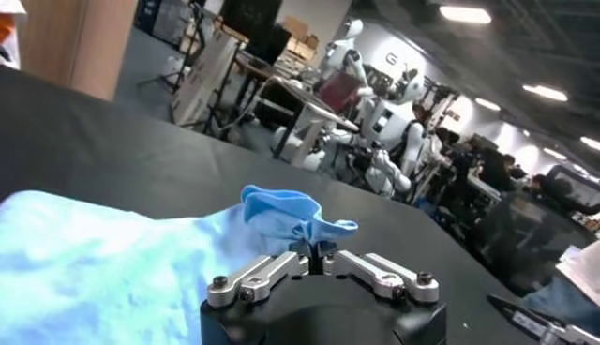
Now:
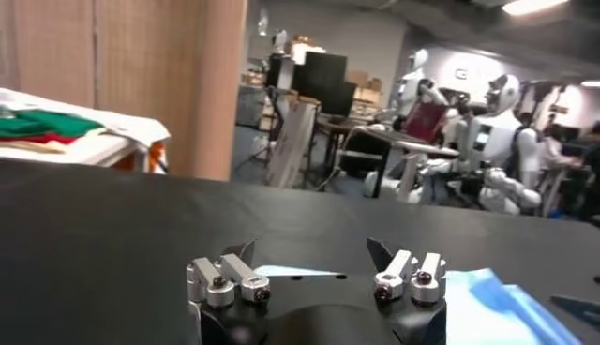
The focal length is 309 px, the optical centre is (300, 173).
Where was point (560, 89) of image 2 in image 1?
[453, 97]
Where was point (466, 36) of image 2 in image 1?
[405, 23]
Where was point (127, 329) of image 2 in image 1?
out of view
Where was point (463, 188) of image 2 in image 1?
[355, 162]
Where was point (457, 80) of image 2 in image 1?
[387, 63]
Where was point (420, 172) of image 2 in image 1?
[323, 137]
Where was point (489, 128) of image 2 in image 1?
[390, 114]
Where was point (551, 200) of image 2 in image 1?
[423, 188]
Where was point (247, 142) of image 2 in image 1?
[160, 59]
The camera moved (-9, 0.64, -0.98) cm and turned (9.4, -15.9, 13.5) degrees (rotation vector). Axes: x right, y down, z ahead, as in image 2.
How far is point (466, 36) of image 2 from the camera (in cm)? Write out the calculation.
Match in image 1: (405, 23)
Lens distortion: small
Without the rotation = (405, 23) rotated by (-9.4, 15.9, -13.5) degrees = (464, 36)
Disparity in x = 464 - 466 = -2 px, too small to triangulate
Depth by eye ≈ 576.8 cm
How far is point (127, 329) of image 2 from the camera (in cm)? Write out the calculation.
Match in image 1: out of view, so can't triangulate
Depth by eye ≈ 23.9 cm
